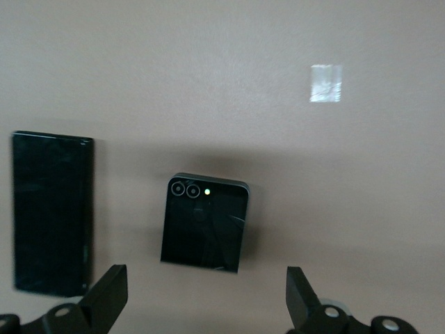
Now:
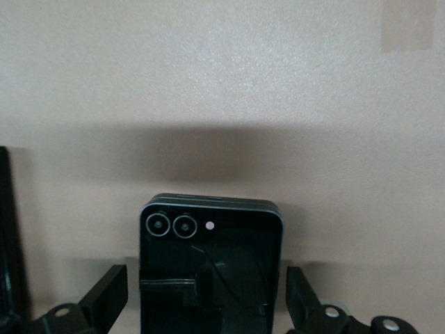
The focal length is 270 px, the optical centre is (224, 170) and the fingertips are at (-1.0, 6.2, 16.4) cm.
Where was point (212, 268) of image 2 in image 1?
[207, 216]
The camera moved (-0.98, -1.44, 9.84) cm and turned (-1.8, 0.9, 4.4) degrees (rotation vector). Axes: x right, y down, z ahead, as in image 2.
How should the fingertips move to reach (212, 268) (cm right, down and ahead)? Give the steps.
Match in image 1: (207, 216)
Lens distortion: small
Corrected for the turn = (207, 216) rotated by (1.8, -0.9, -4.4) degrees = (206, 209)
Disparity in y = 209 − 268 = -59 px
Pixels from centre = 209 − 170 = 39 px
Depth = (focal length × move down − pixels from centre × move ahead) / disparity = (270 × (-1.44) − 39 × 9.84) / (-59) = (-388.8 − 383.76) / (-59) = -772.56 / (-59) = 13.1 cm
Right of the camera = (x − centre x) × depth / focal length = (212 − 224) × 13.1 / 270 = -0.6 cm
Down from the camera = (y − centre y) × depth / focal length = (268 − 170) × 13.1 / 270 = 4.8 cm
Offset = (right, down, depth) − fingertips = (-0.6, 4.8, 13.1) − (-1.0, 6.2, 16.4) = (0.4, -1.4, -3.3) cm
Between the fingers? maybe
